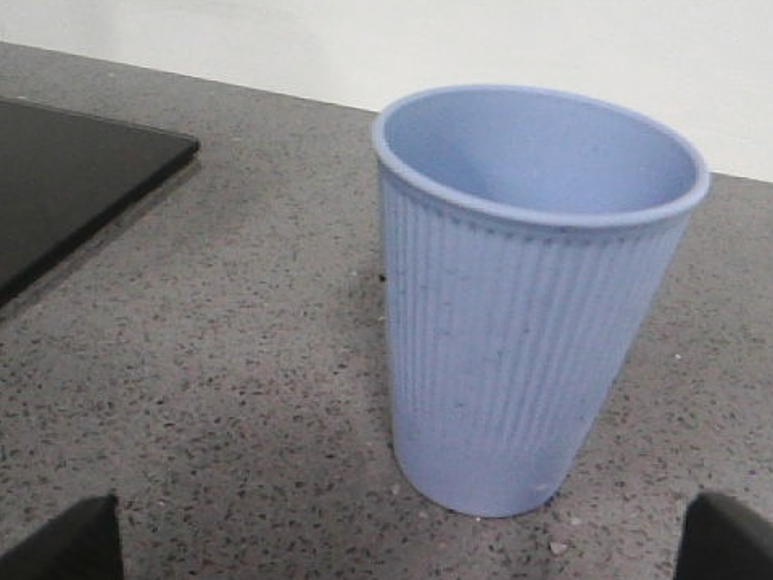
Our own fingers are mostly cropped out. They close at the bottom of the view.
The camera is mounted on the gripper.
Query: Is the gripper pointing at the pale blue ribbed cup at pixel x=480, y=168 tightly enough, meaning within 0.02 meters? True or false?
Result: false
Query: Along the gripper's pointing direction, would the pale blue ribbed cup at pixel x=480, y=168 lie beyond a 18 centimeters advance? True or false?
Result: false
